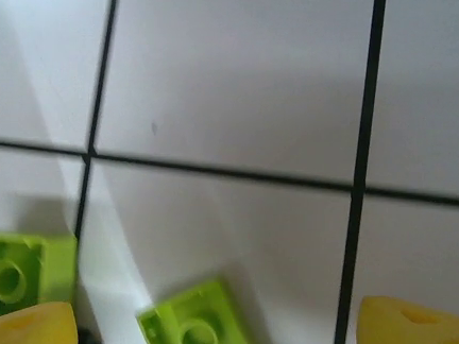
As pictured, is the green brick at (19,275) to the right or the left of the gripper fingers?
left
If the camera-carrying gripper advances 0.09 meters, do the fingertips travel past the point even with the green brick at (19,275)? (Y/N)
Y
